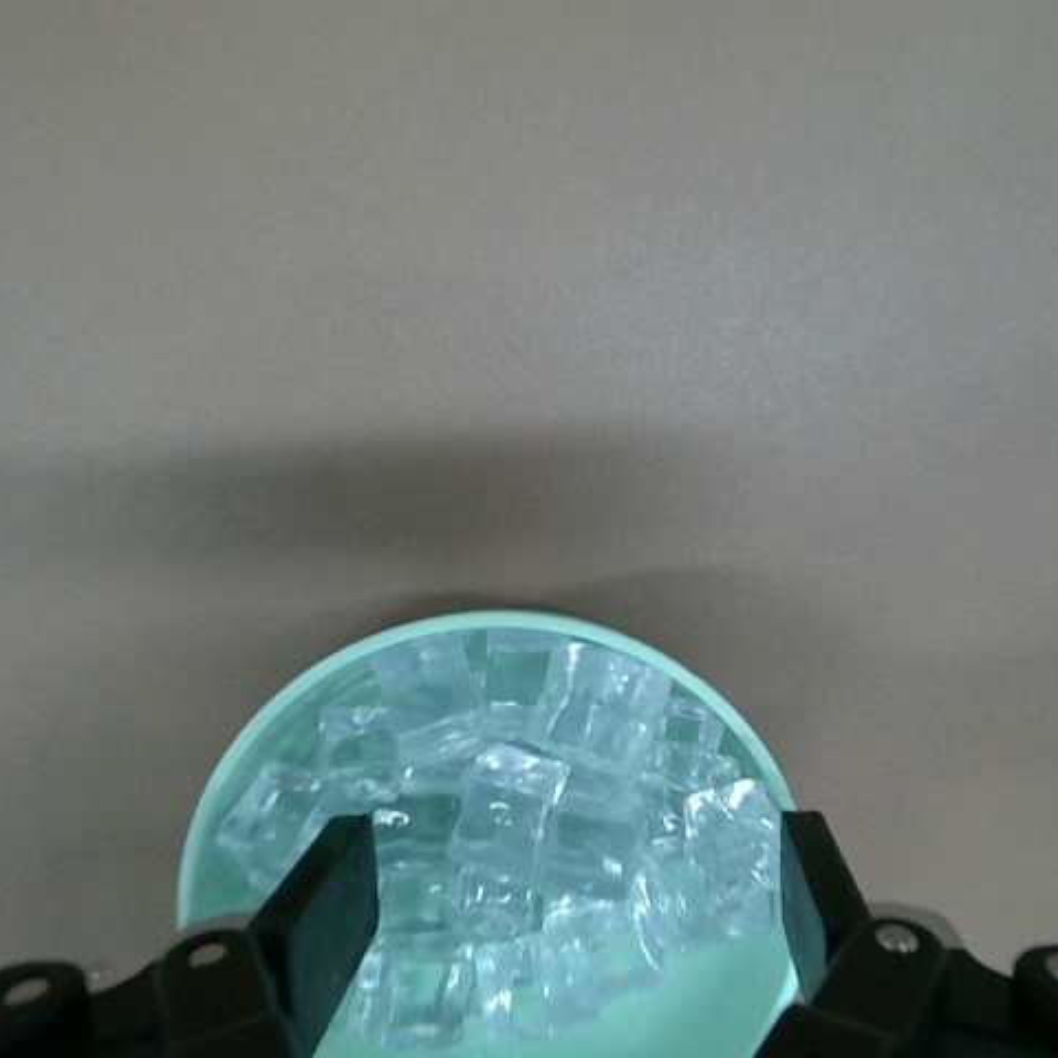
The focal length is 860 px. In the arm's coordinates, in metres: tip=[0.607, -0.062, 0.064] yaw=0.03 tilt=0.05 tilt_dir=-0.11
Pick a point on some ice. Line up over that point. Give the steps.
Ice: pixel (596, 717)
Where the gripper would land: (577, 781)
Gap right in the image ≈ 0.004 m
Gap up in the image ≈ 0.016 m
Image right, in the arm's axes = (cos(yaw), sin(yaw)) = (cos(0.03), sin(0.03)) = (1.000, 0.030)
Image up, in the arm's axes = (-sin(yaw), cos(yaw)) = (-0.030, 1.000)
Move = gap right × image right + gap up × image up = 0.004 × (1.000, 0.030) + 0.016 × (-0.030, 1.000) = (0.004, 0.016) m
New position = tip + move = (0.607, -0.062) + (0.004, 0.016) = (0.611, -0.046) m
Distance to move = √(0.004² + 0.016²) = 0.016 m
Lined up already (within 0.02 m)? 0.016 < 0.02, so yes
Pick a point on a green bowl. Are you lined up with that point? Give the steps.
Green bowl: pixel (713, 1008)
Where the gripper would land: (577, 781)
Gap right in the image ≈ 0.029 m
Gap up in the image ≈ -0.053 m
Image right, in the arm's axes = (cos(yaw), sin(yaw)) = (cos(0.03), sin(0.03)) = (1.000, 0.030)
Image up, in the arm's axes = (-sin(yaw), cos(yaw)) = (-0.030, 1.000)
Move = gap right × image right + gap up × image up = 0.029 × (1.000, 0.030) + (-0.053) × (-0.030, 1.000) = (0.031, -0.052) m
New position = tip + move = (0.607, -0.062) + (0.031, -0.052) = (0.638, -0.114) m
Distance to move = √(0.031² + (-0.052)²) = 0.061 m
Lined up (within 0.02 m)? 0.061 ≥ 0.02, so no
